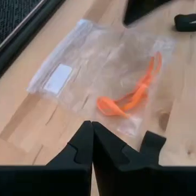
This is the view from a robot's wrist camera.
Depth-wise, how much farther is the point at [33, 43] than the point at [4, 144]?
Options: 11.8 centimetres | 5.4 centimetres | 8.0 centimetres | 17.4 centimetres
8.0 centimetres
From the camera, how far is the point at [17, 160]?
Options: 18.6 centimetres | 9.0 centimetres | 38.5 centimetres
18.6 centimetres
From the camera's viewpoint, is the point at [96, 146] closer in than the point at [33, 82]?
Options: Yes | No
Yes
